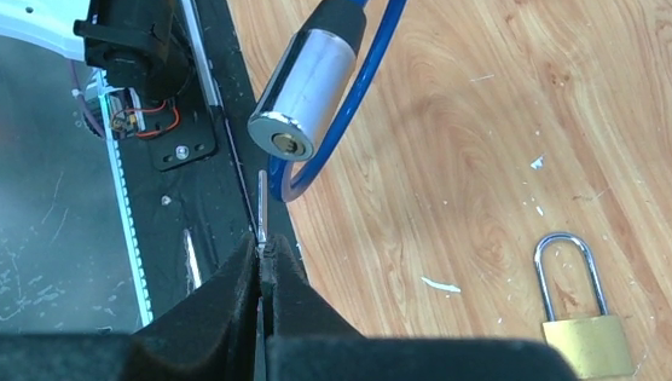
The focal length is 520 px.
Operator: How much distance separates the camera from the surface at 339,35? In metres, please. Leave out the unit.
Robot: 0.176
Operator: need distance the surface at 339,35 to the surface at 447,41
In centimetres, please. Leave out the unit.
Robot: 36.5
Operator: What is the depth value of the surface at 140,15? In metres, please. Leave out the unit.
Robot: 0.412
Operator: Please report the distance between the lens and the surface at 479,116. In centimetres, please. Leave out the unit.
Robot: 49.3
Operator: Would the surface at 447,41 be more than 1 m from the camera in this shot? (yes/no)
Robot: no
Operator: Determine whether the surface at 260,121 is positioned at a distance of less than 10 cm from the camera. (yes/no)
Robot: no
